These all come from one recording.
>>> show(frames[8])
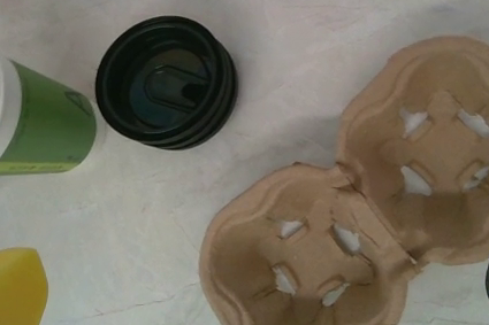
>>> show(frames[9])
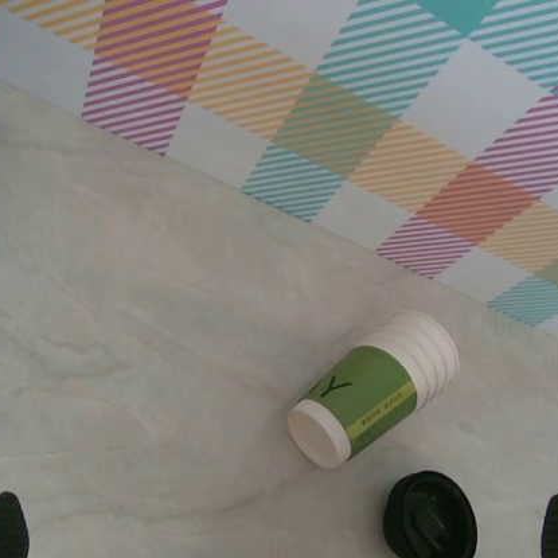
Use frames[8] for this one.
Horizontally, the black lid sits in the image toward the left.
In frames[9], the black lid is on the right.
